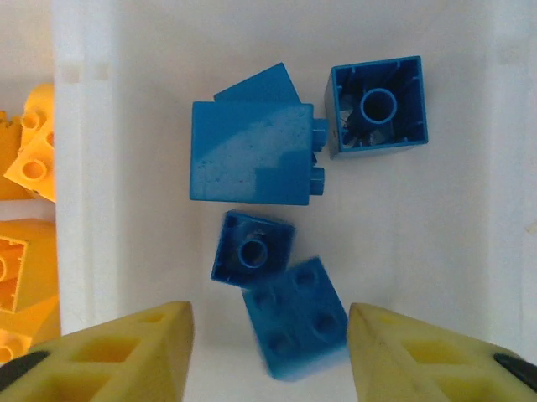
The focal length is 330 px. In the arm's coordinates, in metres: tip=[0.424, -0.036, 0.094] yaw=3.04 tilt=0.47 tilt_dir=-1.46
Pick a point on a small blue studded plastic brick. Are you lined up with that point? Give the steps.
Small blue studded plastic brick: pixel (256, 244)
Going straight down, the gripper lands at: (281, 283)
Gap right in the image ≈ -0.011 m
Gap up in the image ≈ 0.014 m
Image right, in the arm's axes = (cos(yaw), sin(yaw)) = (cos(3.04), sin(3.04)) = (-0.995, 0.101)
Image up, in the arm's axes = (-sin(yaw), cos(yaw)) = (-0.101, -0.995)
Move = gap right * image right + gap up * image up = -0.011 * (-0.995, 0.101) + 0.014 * (-0.101, -0.995) = (0.010, -0.015) m
Goal = tip + move = (0.424, -0.036) + (0.010, -0.015) = (0.434, -0.051) m
Length of the move = sqrt(0.010^2 + (-0.015)^2) = 0.018 m
Lined up (within 0.02 m)? 0.018 < 0.02, so yes
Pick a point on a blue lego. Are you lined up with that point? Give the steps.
Blue lego: pixel (373, 98)
Going straight down, the gripper lands at: (281, 283)
Gap right in the image ≈ 0.034 m
Gap up in the image ≈ 0.072 m
Image right, in the arm's axes = (cos(yaw), sin(yaw)) = (cos(3.04), sin(3.04)) = (-0.995, 0.101)
Image up, in the arm's axes = (-sin(yaw), cos(yaw)) = (-0.101, -0.995)
Move = gap right * image right + gap up * image up = 0.034 * (-0.995, 0.101) + 0.072 * (-0.101, -0.995) = (-0.041, -0.068) m
Goal = tip + move = (0.424, -0.036) + (-0.041, -0.068) = (0.383, -0.104) m
Length of the move = sqrt((-0.041)^2 + (-0.068)^2) = 0.079 m
Lined up (within 0.02 m)? 0.079 >= 0.02, so no
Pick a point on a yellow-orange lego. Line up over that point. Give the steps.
Yellow-orange lego: pixel (28, 261)
Going straight down, the gripper lands at: (281, 283)
Gap right in the image ≈ -0.107 m
Gap up in the image ≈ 0.006 m
Image right, in the arm's axes = (cos(yaw), sin(yaw)) = (cos(3.04), sin(3.04)) = (-0.995, 0.101)
Image up, in the arm's axes = (-sin(yaw), cos(yaw)) = (-0.101, -0.995)
Move = gap right * image right + gap up * image up = -0.107 * (-0.995, 0.101) + 0.006 * (-0.101, -0.995) = (0.106, -0.017) m
Goal = tip + move = (0.424, -0.036) + (0.106, -0.017) = (0.530, -0.053) m
Length of the move = sqrt(0.106^2 + (-0.017)^2) = 0.107 m
Lined up to begin with (within 0.02 m)? 0.107 >= 0.02, so no
